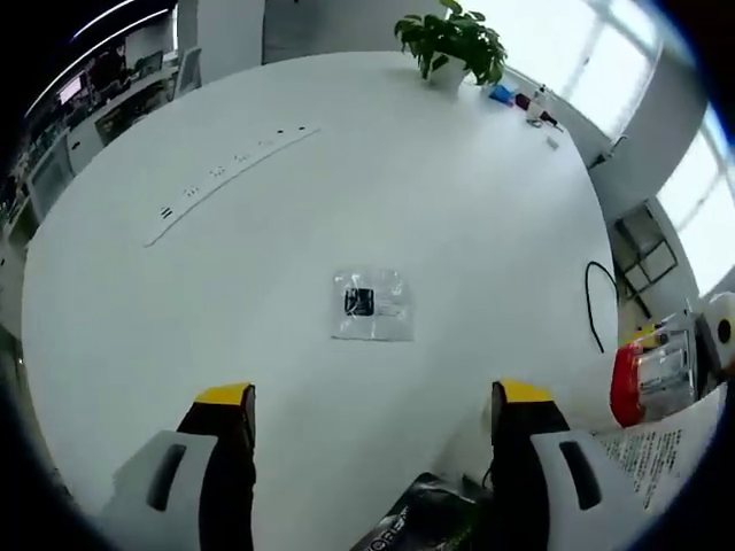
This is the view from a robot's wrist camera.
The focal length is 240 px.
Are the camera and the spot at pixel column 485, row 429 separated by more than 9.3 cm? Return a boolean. true
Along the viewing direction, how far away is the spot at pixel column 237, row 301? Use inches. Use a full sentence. In camera coordinates, the spot at pixel column 237, row 301 has a depth of 6.9 in.
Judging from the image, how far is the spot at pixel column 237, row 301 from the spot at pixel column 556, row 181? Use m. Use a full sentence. A straight line from the spot at pixel column 237, row 301 to the spot at pixel column 556, row 181 would be 0.620 m long.
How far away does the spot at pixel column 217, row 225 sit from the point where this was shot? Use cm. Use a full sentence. The spot at pixel column 217, row 225 is at a depth of 20.6 cm.
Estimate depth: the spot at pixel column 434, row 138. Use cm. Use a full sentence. Measured from the camera, the spot at pixel column 434, row 138 is 35.7 cm away.
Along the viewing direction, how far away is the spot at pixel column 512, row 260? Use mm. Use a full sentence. The spot at pixel column 512, row 260 sits 245 mm from the camera.
